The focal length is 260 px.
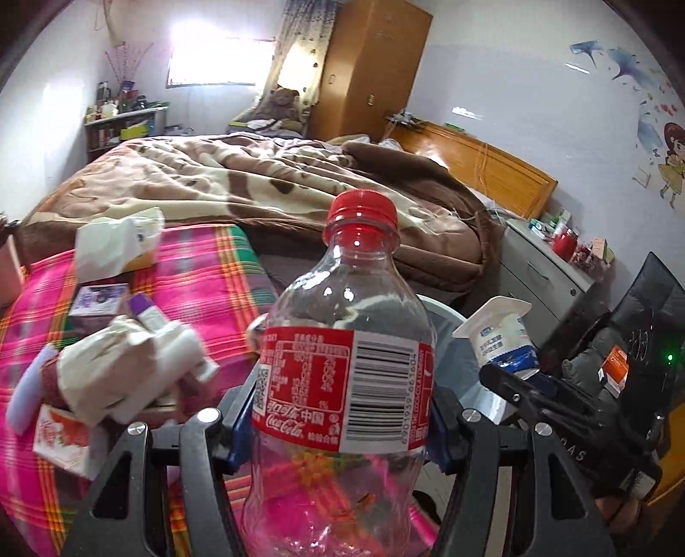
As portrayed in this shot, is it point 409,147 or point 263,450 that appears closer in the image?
point 263,450

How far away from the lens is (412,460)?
0.245 feet

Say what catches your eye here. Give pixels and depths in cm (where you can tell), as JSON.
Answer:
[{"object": "empty clear cola bottle", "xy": [343, 343]}, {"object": "tissue pack", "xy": [116, 244], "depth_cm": 25.3}, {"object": "cup", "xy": [501, 339], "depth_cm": 17.3}, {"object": "plaid-covered table", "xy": [201, 282], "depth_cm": 30.8}, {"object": "brown blanket", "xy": [278, 184], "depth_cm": 69.0}, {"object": "bin", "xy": [445, 310], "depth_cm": 38.0}]

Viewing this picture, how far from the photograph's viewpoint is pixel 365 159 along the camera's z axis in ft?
3.619

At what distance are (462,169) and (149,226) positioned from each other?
5.131 ft

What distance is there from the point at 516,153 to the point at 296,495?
5.413 feet

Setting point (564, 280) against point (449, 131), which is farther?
point (449, 131)

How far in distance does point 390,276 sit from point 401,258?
22.15 inches

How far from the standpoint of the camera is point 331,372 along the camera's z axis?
74 millimetres

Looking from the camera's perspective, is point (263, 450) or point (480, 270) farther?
point (480, 270)

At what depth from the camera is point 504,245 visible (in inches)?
32.58

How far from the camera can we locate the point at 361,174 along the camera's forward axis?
106.7cm

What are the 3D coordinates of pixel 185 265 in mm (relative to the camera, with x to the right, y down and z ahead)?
(-215, -44, 324)

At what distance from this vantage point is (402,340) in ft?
0.270

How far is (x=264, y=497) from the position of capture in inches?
2.76

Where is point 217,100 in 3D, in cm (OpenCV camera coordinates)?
(-112.5, -181.7, 174.7)

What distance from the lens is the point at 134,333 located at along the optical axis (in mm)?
140

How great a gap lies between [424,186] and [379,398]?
1.131 meters
